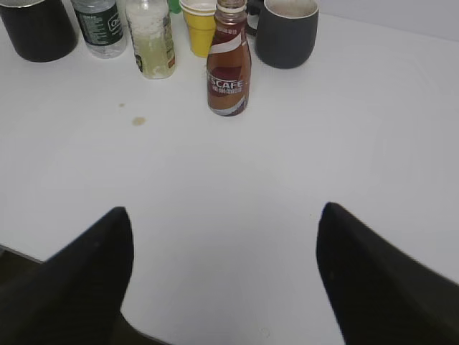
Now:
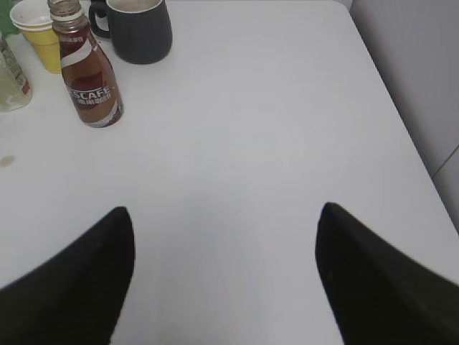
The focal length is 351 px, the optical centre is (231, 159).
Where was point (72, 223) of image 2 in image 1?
[173, 193]
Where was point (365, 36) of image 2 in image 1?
out of view
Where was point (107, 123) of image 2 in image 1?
[229, 114]
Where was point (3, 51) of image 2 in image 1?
[165, 26]
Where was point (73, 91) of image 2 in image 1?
[211, 77]
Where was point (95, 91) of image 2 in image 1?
[229, 82]
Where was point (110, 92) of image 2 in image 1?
[242, 86]
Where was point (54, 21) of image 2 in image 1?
[217, 10]
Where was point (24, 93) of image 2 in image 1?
[169, 67]
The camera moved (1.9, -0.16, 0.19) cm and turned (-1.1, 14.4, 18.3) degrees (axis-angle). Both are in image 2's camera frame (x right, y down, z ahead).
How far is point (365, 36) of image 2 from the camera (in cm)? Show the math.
Same point in image 1: out of view, so can't triangulate
Estimated depth ≈ 61.6 cm
